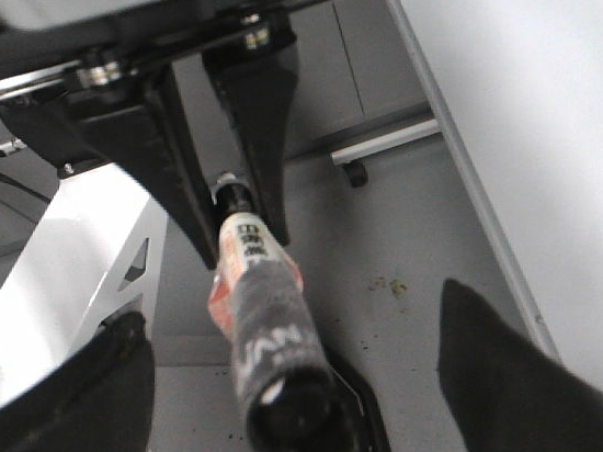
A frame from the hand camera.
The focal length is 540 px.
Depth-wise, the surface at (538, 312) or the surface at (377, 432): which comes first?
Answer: The surface at (538, 312)
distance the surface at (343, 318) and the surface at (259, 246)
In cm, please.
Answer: 106.6cm
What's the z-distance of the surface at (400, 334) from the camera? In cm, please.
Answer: 114.9cm
